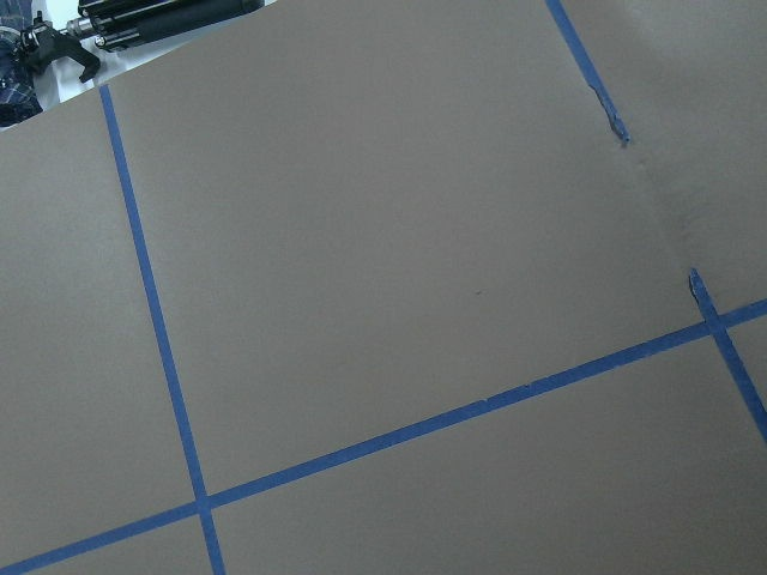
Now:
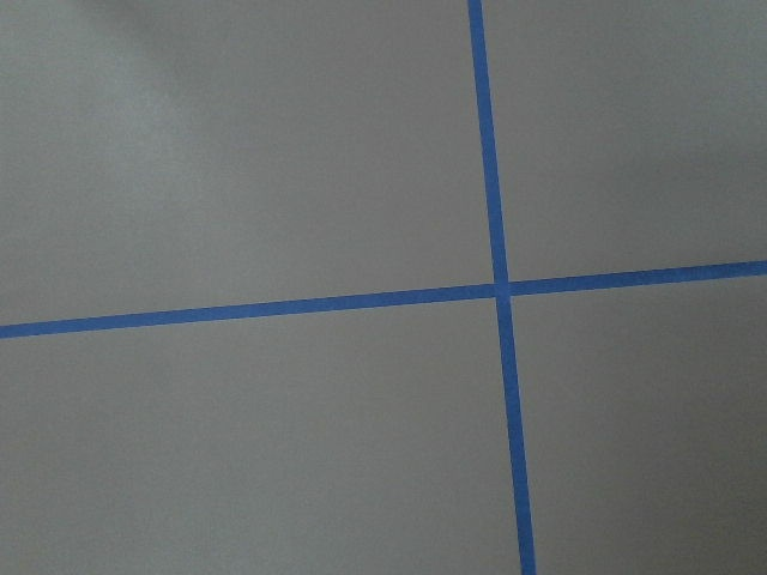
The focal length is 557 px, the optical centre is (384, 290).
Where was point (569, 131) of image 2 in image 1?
[236, 346]
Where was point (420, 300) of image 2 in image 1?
[143, 528]
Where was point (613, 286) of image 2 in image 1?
[295, 478]
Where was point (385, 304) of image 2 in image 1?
[116, 539]
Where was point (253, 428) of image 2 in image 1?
out of view
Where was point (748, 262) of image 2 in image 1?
[401, 428]
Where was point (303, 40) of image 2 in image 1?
[22, 318]
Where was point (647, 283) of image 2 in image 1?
[323, 467]
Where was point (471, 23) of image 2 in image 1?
[146, 273]
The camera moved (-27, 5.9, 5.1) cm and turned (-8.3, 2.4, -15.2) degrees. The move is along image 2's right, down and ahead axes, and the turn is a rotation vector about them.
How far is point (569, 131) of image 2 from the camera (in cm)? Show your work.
In image 1: (236, 346)
Lens distortion: small
With the camera's turn undone = (236, 346) rotated by (8.3, -2.4, 15.2) degrees = (212, 222)
Disparity in x = 212 - 569 = -357 px
Pixels from centre = 212 - 384 = -172 px
Depth = (focal length * move right - pixels from centre * move ahead) / disparity = (557 * (-27) - (-172) * 5.1) / (-357) = (-15039 - (-877.2)) / (-357) = -14161.8 / (-357) = 39.7 cm
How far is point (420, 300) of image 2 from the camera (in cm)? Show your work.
In image 1: (143, 528)
Lens distortion: small
With the camera's turn undone = (143, 528) rotated by (8.3, -2.4, 15.2) degrees = (83, 371)
Disparity in x = 83 - 420 = -337 px
Pixels from centre = 83 - 384 = -301 px
Depth = (focal length * move right - pixels from centre * move ahead) / disparity = (557 * (-27) - (-301) * 5.1) / (-337) = (-15039 - (-1535.1)) / (-337) = -13503.9 / (-337) = 40.1 cm
